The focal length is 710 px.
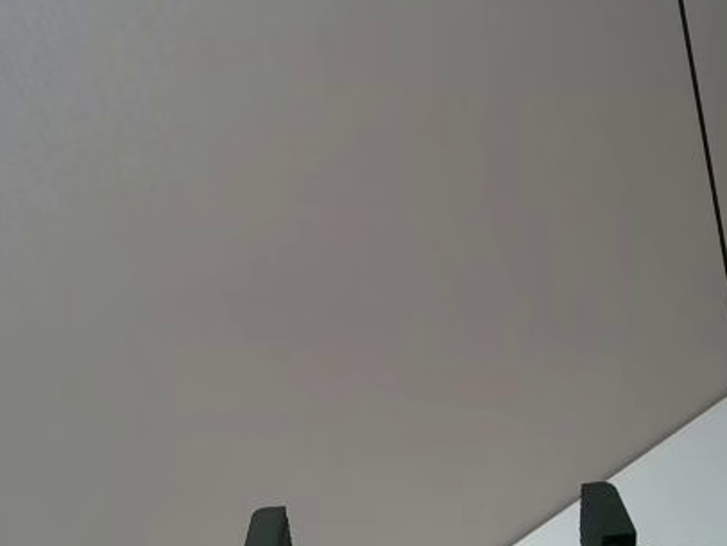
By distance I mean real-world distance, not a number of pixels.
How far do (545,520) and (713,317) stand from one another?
18.2 centimetres

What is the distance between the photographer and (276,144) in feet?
1.061

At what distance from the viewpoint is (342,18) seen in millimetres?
330

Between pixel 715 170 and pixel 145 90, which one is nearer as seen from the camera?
pixel 145 90

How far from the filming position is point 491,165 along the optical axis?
0.374 metres

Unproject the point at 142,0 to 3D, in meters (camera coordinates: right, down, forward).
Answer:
(-0.090, -0.111, 0.294)

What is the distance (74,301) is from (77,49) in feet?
0.330

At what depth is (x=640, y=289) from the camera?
1.415 ft

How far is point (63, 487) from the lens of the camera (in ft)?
0.979

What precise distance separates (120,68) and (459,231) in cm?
17.8

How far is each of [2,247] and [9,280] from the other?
0.042ft

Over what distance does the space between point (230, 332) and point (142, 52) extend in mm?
124

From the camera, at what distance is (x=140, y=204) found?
302 millimetres

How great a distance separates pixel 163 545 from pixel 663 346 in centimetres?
32.0

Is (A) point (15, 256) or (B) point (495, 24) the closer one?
(A) point (15, 256)

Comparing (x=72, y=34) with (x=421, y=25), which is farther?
(x=421, y=25)

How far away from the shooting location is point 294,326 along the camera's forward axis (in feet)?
1.102

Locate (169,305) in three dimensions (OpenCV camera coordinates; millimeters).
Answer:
(-84, 14, 311)

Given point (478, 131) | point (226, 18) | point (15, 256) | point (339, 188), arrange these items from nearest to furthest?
point (15, 256) → point (226, 18) → point (339, 188) → point (478, 131)

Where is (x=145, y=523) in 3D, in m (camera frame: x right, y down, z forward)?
(-0.096, 0.111, 0.314)

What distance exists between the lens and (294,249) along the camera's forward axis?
332 millimetres

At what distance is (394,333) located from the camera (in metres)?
0.359

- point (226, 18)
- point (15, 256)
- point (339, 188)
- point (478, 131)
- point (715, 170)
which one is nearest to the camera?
point (15, 256)
